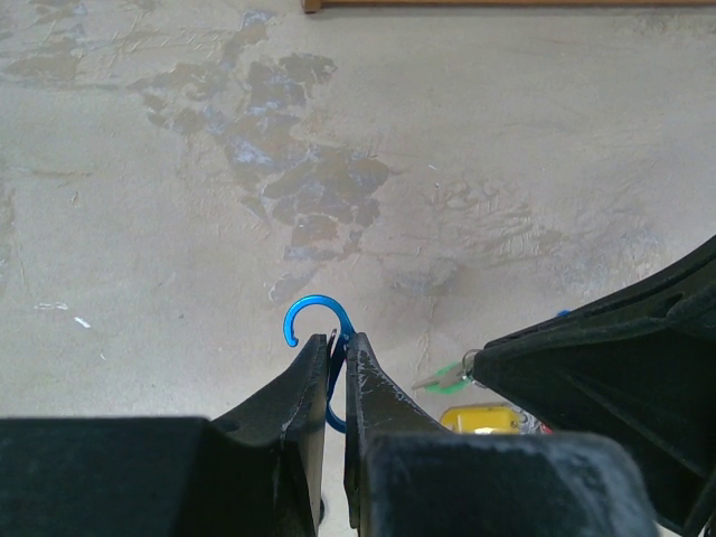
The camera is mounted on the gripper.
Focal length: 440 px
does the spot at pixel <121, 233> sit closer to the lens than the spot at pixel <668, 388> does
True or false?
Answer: False
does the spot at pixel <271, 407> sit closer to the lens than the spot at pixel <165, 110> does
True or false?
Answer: True
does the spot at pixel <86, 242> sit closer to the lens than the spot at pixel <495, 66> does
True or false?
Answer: True
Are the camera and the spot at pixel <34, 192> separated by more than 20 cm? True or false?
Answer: True
